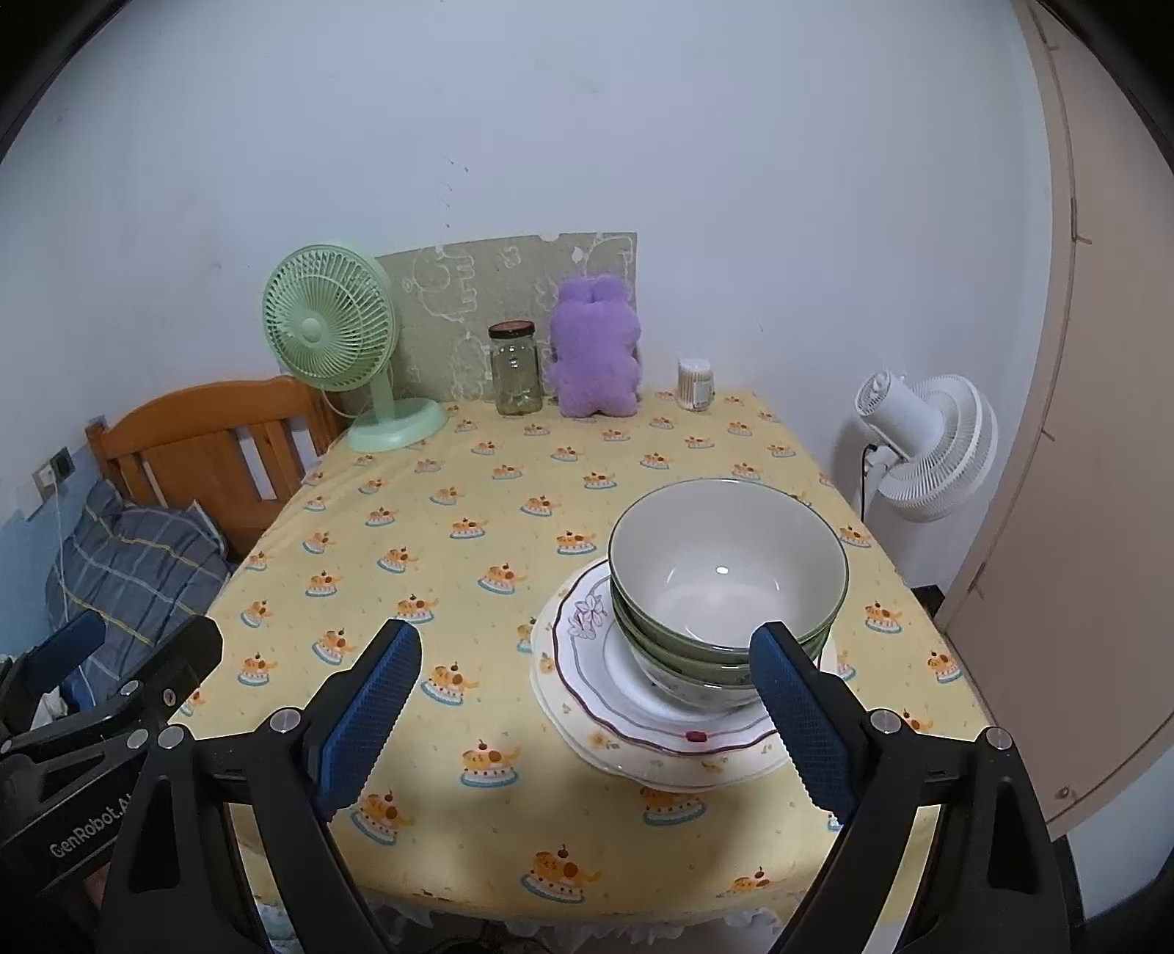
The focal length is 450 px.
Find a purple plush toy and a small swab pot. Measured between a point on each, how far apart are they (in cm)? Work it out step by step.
Purple plush toy: pixel (594, 352), depth ≈ 63.5 cm
Small swab pot: pixel (697, 383), depth ≈ 67.0 cm
Difference in the image plane ≈ 16.4 cm
Depth difference = 67.0 - 63.5 = 3.5 cm
Total distance = sqrt(difference in the image plane^2 + depth difference^2) = sqrt(16.4^2 + 3.5^2) = 16.8 cm
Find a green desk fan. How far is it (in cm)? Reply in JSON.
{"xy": [330, 330], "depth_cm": 47.8}
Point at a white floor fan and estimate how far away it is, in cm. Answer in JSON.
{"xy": [932, 439], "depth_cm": 60.1}
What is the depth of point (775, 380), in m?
0.767
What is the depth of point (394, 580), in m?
0.398
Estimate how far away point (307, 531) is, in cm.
46.4
